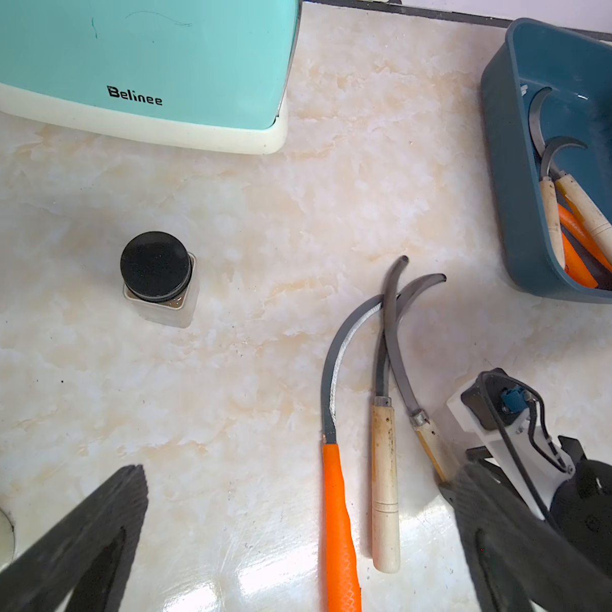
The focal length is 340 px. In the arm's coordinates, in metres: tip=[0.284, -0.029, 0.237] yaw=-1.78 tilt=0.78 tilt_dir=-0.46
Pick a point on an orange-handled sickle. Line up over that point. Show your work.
Orange-handled sickle: pixel (341, 555)
Spot straight below the gripper: (237, 427)
Gap right in the picture ~ 0.089 m
Gap up in the picture ~ -0.096 m
Picture right, in the arm's axes = (cos(yaw), sin(yaw)) = (cos(-1.78), sin(-1.78)) = (-0.208, -0.978)
Picture up, in the arm's axes = (-sin(yaw), cos(yaw)) = (0.978, -0.208)
Move = gap right * picture right + gap up * picture up = 0.089 * (-0.208, -0.978) + (-0.096) * (0.978, -0.208) = (-0.112, -0.067) m
Goal = tip + move = (0.284, -0.029) + (-0.112, -0.067) = (0.172, -0.096) m
Distance to move = sqrt((-0.112)**2 + (-0.067)**2) = 0.131 m
Lined up already (within 0.02 m)? 0.131 >= 0.02, so no
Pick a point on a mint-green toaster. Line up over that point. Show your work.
Mint-green toaster: pixel (151, 71)
Spot straight below the gripper: (237, 427)
Gap right in the picture ~ -0.084 m
Gap up in the picture ~ 0.254 m
Picture right, in the arm's axes = (cos(yaw), sin(yaw)) = (cos(-1.78), sin(-1.78)) = (-0.208, -0.978)
Picture up, in the arm's axes = (-sin(yaw), cos(yaw)) = (0.978, -0.208)
Move = gap right * picture right + gap up * picture up = -0.084 * (-0.208, -0.978) + 0.254 * (0.978, -0.208) = (0.266, 0.029) m
Goal = tip + move = (0.284, -0.029) + (0.266, 0.029) = (0.550, 0.000) m
Distance to move = sqrt(0.266**2 + 0.029**2) = 0.268 m
Lined up already (within 0.02 m)? 0.268 >= 0.02, so no
